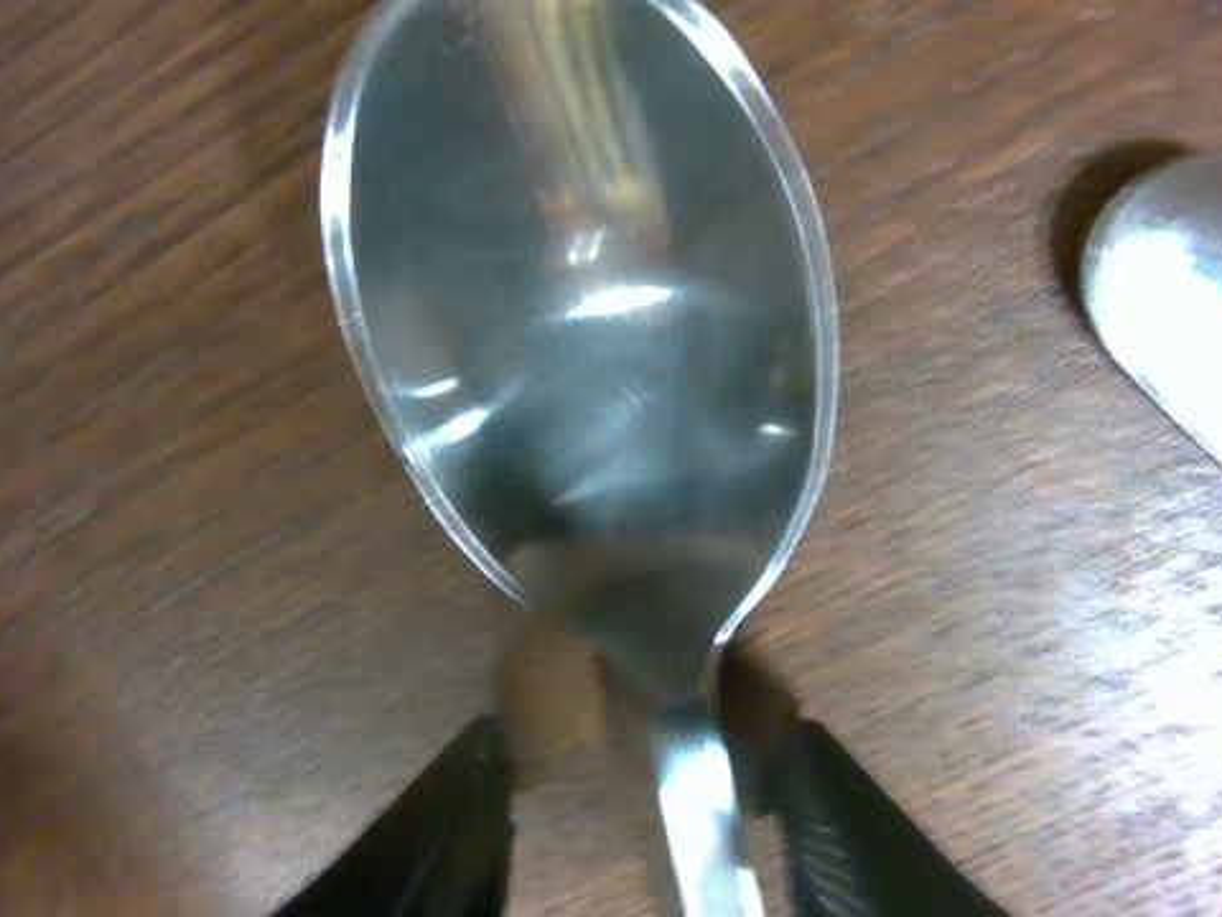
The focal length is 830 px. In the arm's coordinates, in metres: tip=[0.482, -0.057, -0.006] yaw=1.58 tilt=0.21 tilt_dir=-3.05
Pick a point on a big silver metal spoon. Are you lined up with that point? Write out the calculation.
Big silver metal spoon: at (576, 243)
Spot straight below the gripper: (637, 748)
Error right in the picture ≈ -0.006 m
Error up in the picture ≈ 0.057 m
Picture right, in the arm's axes = (cos(yaw), sin(yaw)) = (cos(1.58), sin(1.58)) = (-0.009, 1.000)
Picture up, in the arm's axes = (-sin(yaw), cos(yaw)) = (-1.000, -0.009)
Move = error right × picture right + error up × picture up = -0.006 × (-0.009, 1.000) + 0.057 × (-1.000, -0.009) = (-0.057, -0.007) m
Goal = tip + move = (0.482, -0.057) + (-0.057, -0.007) = (0.425, -0.064) m
Length of the move = √((-0.057)² + (-0.007)²) = 0.057 m
Lined up (within 0.02 m)? 0.057 ≥ 0.02, so no
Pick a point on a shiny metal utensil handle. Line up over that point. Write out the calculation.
Shiny metal utensil handle: at (701, 811)
Spot straight below the gripper: (637, 748)
Error right in the picture ≈ 0.008 m
Error up in the picture ≈ -0.007 m
Picture right, in the arm's axes = (cos(yaw), sin(yaw)) = (cos(1.58), sin(1.58)) = (-0.009, 1.000)
Picture up, in the arm's axes = (-sin(yaw), cos(yaw)) = (-1.000, -0.009)
Move = error right × picture right + error up × picture up = 0.008 × (-0.009, 1.000) + (-0.007) × (-1.000, -0.009) = (0.007, 0.008) m
Goal = tip + move = (0.482, -0.057) + (0.007, 0.008) = (0.489, -0.049) m
Length of the move = √(0.007² + 0.008²) = 0.011 m
Already lined up (within 0.02 m)? 0.011 < 0.02, so yes
